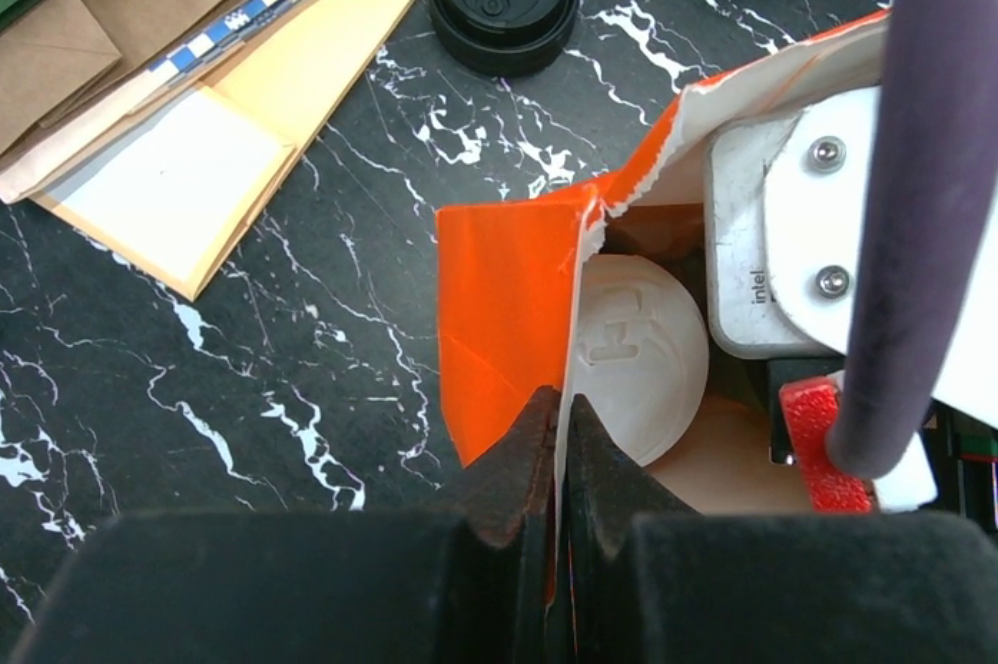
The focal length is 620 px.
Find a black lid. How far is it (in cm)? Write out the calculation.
Position in the image: (500, 16)
Endpoints: (434, 27), (572, 27)
Apparent size = 572 − 434 = 138 px
Real size ≈ 7.9 cm
Distance = focal length × real size ÷ apparent size = 620 × 7.9 ÷ 138 = 35.5 cm
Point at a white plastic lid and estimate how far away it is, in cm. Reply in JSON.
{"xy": [639, 357], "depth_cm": 19.9}
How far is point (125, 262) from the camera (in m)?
0.35
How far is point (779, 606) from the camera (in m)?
0.03
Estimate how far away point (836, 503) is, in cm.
8.5
